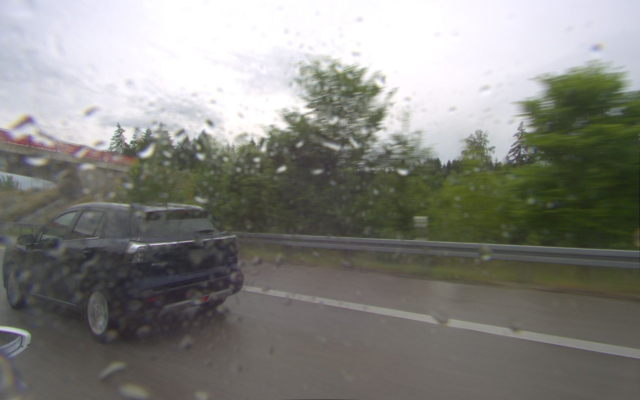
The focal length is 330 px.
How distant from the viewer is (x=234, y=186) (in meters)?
15.4

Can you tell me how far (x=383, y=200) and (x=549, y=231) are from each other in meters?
5.56

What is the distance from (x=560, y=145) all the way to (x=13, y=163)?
40.6 m

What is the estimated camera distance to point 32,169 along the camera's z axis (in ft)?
102

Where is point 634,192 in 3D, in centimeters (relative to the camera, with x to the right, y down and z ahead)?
(738, -31, 770)

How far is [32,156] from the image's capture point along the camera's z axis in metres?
29.8

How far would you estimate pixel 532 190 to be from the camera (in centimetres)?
922

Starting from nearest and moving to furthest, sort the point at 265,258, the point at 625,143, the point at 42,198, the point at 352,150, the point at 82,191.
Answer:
the point at 265,258 < the point at 625,143 < the point at 352,150 < the point at 82,191 < the point at 42,198

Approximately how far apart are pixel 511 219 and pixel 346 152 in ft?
18.4

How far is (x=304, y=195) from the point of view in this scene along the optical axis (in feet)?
44.8

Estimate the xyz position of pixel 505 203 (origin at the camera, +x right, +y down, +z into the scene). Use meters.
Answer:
(5.33, -0.08, 9.40)

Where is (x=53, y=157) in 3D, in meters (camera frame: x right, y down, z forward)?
(-25.09, -4.39, 30.74)

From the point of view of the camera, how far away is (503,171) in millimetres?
10246

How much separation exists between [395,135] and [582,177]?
18.5ft

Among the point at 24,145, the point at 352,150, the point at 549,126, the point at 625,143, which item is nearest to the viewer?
the point at 625,143

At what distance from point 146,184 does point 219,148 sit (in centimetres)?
738

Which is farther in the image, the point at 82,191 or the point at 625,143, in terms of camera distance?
the point at 82,191

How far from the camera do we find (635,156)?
7.46 meters

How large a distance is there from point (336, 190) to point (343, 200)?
448 millimetres

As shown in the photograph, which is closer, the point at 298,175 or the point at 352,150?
the point at 298,175

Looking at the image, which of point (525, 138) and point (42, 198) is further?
point (42, 198)

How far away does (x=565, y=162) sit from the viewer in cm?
819

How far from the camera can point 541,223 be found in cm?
875
